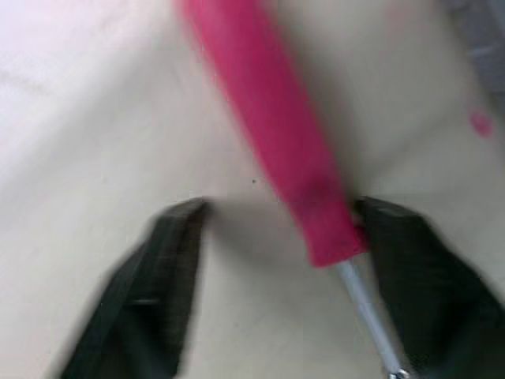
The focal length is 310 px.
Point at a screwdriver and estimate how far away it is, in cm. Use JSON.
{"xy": [267, 135], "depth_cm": 8.5}
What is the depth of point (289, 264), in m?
0.104
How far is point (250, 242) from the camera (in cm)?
10.3
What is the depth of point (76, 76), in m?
0.093
